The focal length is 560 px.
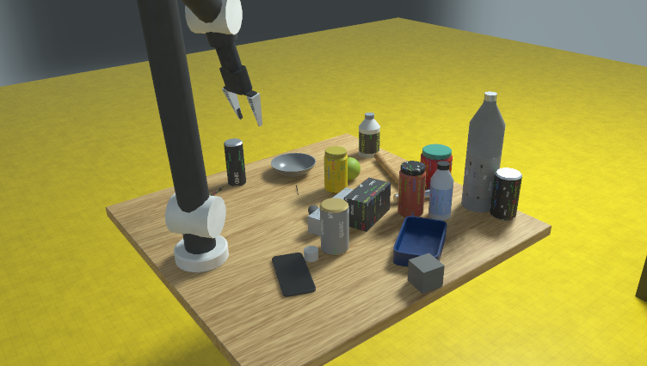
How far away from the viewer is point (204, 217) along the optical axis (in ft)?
3.93

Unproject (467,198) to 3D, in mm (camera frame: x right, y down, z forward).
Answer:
(380, 42, 1469)

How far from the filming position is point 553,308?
212.1 cm

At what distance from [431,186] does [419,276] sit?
321 mm

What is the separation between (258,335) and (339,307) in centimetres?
17.5

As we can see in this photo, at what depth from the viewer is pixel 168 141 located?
112.9 cm

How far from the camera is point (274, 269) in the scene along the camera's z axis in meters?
1.25

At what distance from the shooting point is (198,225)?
1205mm

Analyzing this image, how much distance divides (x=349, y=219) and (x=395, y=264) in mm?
193

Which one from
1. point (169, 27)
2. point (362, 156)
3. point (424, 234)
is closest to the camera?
point (169, 27)

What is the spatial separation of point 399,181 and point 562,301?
1136mm

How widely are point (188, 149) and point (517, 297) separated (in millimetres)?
1558

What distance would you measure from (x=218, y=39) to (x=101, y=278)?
1452mm

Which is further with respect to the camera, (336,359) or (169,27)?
(336,359)

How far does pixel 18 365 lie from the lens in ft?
6.31

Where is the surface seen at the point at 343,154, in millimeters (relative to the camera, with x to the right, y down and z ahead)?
(55, -79, 1530)

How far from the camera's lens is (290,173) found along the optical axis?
5.382 ft

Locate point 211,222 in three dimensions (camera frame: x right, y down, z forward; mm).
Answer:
(-244, 85, 1215)

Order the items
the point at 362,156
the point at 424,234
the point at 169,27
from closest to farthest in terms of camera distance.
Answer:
the point at 169,27 < the point at 424,234 < the point at 362,156

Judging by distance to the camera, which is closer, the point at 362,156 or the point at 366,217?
the point at 366,217

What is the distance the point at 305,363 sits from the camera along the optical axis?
1001mm

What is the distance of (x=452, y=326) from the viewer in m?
2.04
